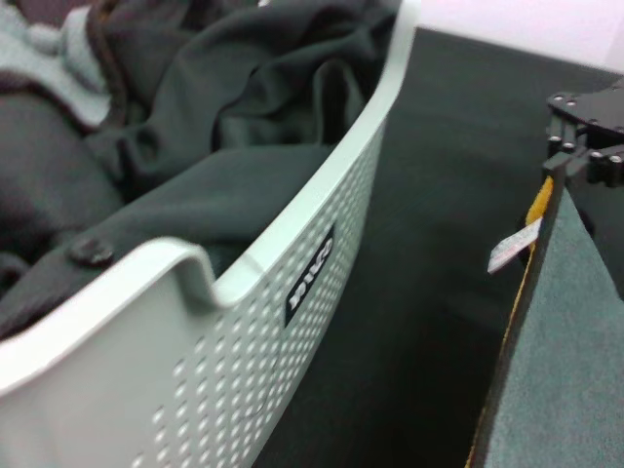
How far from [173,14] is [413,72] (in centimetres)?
46.7

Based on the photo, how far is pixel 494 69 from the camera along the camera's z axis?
767 mm

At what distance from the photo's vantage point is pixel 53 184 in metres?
0.203

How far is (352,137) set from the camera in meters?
0.265

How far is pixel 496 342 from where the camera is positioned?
39.4 centimetres

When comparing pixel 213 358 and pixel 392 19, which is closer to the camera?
pixel 213 358

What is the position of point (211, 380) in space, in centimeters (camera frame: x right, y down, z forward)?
(-3.2, 5.0, 20.4)

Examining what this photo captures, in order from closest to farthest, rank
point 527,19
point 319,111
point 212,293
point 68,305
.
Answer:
point 68,305 → point 212,293 → point 319,111 → point 527,19

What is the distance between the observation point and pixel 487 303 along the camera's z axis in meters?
0.422

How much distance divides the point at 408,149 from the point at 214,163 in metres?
0.392

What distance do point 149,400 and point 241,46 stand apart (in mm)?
206

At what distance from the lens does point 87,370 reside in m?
0.133

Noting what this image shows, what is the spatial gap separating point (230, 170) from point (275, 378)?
0.107 m

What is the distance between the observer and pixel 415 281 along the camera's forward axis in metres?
0.435

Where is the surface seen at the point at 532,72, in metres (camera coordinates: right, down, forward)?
(0.292, -0.211, 0.770)

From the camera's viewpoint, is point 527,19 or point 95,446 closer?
point 95,446

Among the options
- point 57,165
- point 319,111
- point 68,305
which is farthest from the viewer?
point 319,111

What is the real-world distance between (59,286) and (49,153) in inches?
3.61

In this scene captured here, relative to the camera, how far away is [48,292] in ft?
0.444

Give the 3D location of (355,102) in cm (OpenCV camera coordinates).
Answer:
(2.5, -6.7, 29.7)

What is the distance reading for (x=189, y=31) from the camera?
329mm

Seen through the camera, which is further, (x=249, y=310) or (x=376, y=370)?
(x=376, y=370)

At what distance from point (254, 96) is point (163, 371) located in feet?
0.593
